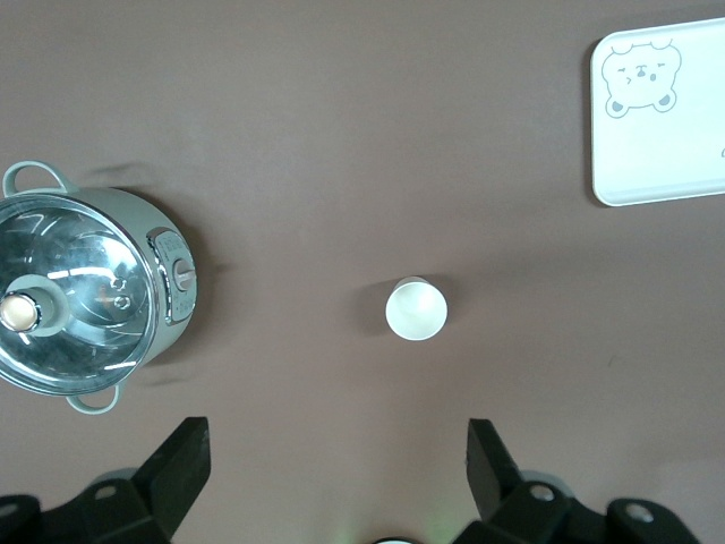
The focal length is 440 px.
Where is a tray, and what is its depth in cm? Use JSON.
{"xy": [658, 78], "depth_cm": 57.9}
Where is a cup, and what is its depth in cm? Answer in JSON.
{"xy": [416, 308], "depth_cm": 55.5}
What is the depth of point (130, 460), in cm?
68.5
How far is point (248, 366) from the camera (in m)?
0.654
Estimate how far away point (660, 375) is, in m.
0.660
